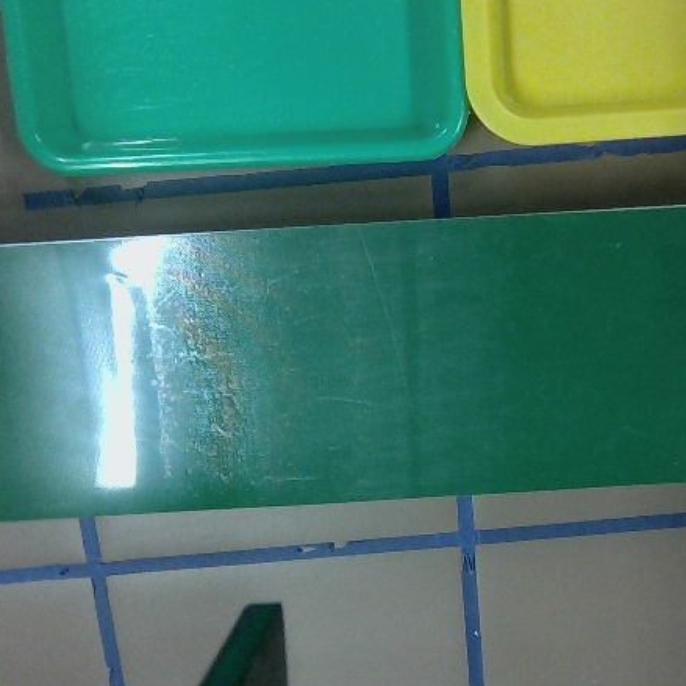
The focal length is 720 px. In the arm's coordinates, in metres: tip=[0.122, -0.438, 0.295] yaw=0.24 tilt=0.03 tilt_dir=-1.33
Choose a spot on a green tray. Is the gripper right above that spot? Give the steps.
Green tray: pixel (150, 72)
Going straight down, the gripper lands at: (471, 411)
Error right in the picture ≈ -0.181 m
Error up in the picture ≈ 0.193 m
Picture right, in the arm's axes = (cos(yaw), sin(yaw)) = (cos(0.24), sin(0.24)) = (0.971, 0.238)
Picture up, in the arm's axes = (-sin(yaw), cos(yaw)) = (-0.238, 0.971)
Move = error right × picture right + error up × picture up = -0.181 × (0.971, 0.238) + 0.193 × (-0.238, 0.971) = (-0.222, 0.144) m
Goal = tip + move = (0.122, -0.438) + (-0.222, 0.144) = (-0.100, -0.294) m
Length of the move = √((-0.222)² + 0.144²) = 0.265 m
Lined up (within 0.02 m)? 0.265 ≥ 0.02, so no
